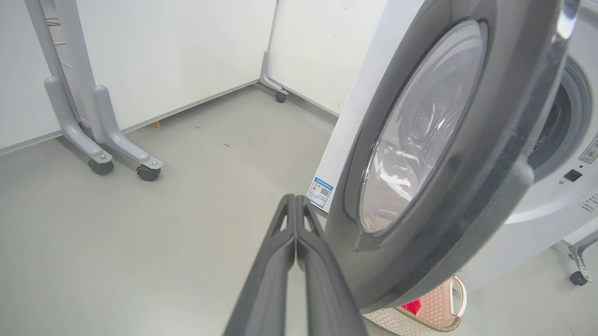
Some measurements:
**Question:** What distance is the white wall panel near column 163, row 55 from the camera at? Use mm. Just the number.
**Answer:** 739

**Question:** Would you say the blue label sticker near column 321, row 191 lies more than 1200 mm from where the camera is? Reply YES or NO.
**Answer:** NO

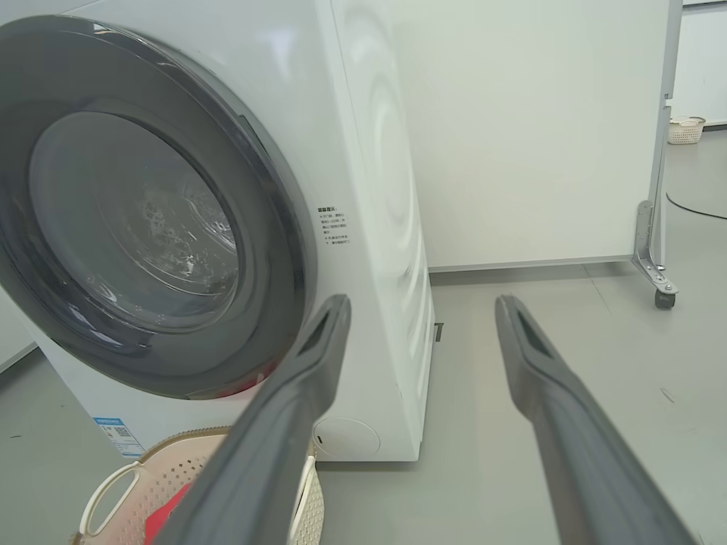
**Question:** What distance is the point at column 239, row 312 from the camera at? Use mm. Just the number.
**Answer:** 491

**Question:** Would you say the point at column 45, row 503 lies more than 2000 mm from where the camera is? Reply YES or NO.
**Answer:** NO

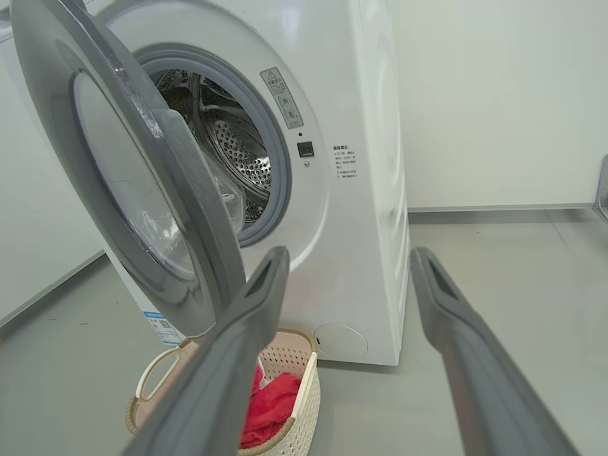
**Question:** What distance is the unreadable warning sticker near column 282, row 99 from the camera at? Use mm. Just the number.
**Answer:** 437

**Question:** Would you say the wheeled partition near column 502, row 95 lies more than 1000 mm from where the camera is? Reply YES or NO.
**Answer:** NO

